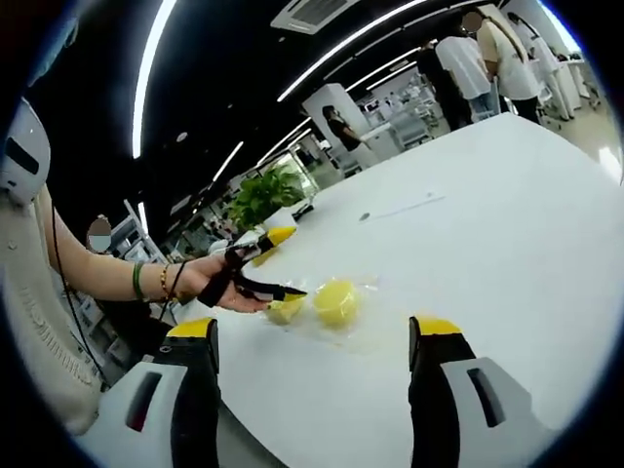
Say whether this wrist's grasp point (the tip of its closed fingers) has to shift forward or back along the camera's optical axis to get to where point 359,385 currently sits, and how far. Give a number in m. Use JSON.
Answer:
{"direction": "forward", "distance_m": 0.071}

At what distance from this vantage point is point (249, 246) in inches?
12.89

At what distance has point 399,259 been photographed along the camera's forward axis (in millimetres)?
360

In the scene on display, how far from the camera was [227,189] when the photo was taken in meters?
5.671

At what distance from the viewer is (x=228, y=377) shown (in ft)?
1.100

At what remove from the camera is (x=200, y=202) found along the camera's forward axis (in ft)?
17.841

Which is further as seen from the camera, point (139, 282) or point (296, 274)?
point (296, 274)

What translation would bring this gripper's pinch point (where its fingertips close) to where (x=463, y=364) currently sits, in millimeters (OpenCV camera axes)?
(45, -6, -79)

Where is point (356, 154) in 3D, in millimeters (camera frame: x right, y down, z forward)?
(657, -1170, 2968)

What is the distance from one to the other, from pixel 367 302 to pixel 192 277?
0.954 ft

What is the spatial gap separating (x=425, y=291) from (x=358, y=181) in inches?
32.68

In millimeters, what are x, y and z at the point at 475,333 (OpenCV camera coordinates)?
(182, 116, 155)

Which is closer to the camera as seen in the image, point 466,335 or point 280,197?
point 466,335

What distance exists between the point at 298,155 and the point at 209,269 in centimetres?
567.6

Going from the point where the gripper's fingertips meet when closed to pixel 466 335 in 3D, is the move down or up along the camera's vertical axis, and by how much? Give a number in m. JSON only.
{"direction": "down", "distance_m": 0.065}

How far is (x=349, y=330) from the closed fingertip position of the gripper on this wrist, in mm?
200

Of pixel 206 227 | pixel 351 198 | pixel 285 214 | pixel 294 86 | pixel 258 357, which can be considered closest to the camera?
pixel 258 357

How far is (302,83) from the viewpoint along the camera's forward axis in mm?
4106

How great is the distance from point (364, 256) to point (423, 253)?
14.5cm

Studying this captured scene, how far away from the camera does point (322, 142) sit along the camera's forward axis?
5572mm

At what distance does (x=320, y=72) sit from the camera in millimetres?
3998

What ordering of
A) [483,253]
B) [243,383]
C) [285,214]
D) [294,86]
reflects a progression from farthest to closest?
[294,86], [285,214], [243,383], [483,253]

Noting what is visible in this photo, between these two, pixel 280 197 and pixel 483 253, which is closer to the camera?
pixel 483 253

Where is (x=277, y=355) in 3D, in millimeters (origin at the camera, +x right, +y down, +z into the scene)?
(-68, 236, 333)

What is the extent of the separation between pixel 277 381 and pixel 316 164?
5.595 m

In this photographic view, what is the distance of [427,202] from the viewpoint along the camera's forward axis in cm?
44.9

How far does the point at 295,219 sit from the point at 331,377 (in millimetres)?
934
